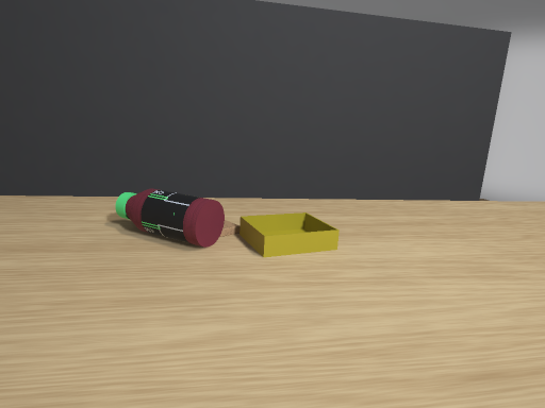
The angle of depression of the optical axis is 13 degrees.
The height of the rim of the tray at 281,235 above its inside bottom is 2.0 centimetres.
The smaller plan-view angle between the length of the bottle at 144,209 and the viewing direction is 63 degrees.
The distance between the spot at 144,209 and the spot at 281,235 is 14.3 centimetres.
